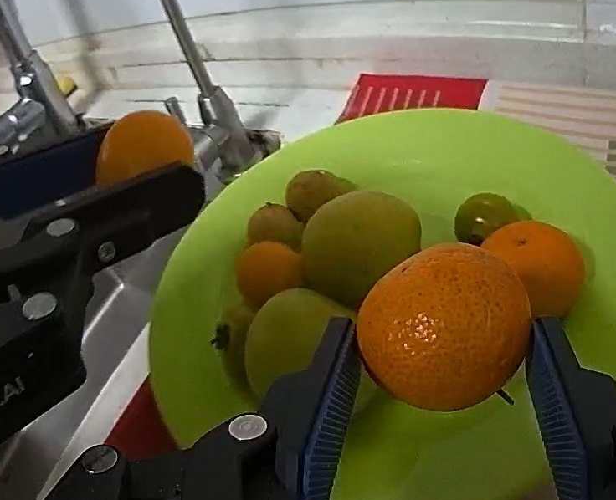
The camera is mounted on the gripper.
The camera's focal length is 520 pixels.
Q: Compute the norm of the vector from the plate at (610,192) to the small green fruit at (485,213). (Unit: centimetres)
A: approx 5.9 cm
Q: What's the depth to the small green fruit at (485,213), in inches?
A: Around 7.9 in.
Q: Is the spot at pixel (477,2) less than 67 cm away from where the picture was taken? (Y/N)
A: Y
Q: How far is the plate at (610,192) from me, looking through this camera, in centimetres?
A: That's 19.4 cm.
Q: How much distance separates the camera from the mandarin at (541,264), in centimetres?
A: Roughly 16.4 cm.
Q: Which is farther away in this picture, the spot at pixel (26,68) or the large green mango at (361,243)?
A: The spot at pixel (26,68) is more distant.
